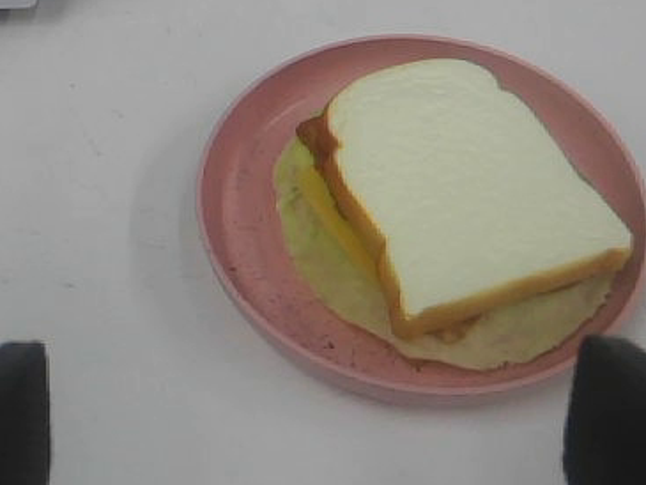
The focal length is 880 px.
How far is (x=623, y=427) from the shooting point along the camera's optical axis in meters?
0.11

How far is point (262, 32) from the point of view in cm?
51.6

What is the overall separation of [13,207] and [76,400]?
113 millimetres

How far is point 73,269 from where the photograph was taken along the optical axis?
16.39 inches

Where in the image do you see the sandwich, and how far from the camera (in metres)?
(459,192), 0.384 metres

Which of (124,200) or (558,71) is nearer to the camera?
(124,200)

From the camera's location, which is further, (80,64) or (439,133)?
(80,64)

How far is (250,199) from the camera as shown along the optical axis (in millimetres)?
433

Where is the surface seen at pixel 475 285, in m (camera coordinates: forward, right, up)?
(0.361, 0.061, -0.017)

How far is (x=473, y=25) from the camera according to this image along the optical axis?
524 millimetres

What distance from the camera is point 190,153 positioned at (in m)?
0.46

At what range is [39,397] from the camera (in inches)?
4.57

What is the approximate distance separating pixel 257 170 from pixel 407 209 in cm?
9.7

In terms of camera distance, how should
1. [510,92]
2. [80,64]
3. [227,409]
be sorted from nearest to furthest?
[227,409] → [510,92] → [80,64]

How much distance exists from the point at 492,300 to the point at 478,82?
0.12m

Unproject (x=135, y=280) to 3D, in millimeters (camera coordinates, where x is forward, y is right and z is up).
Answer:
(414, -87, -18)

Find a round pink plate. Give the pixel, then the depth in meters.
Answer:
(232, 199), 0.432 meters

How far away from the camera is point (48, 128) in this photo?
1.535 ft

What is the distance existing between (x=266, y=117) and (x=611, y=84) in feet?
0.65
